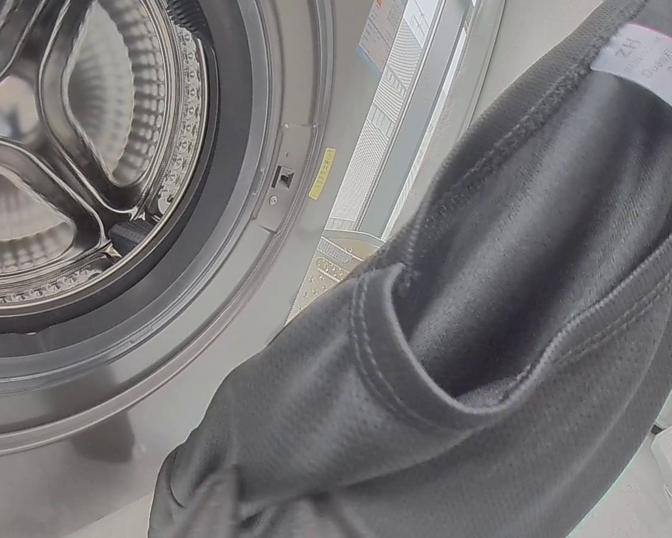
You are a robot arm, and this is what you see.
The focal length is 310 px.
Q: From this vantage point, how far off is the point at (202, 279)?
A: About 10.0 in from the camera.
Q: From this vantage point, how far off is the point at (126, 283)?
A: About 9.7 in from the camera.
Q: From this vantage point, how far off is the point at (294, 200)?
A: About 12.2 in from the camera.
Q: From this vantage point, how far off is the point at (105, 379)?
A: About 7.8 in from the camera.
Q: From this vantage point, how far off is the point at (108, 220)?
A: About 16.2 in from the camera.
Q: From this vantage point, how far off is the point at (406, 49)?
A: About 62.8 in from the camera.
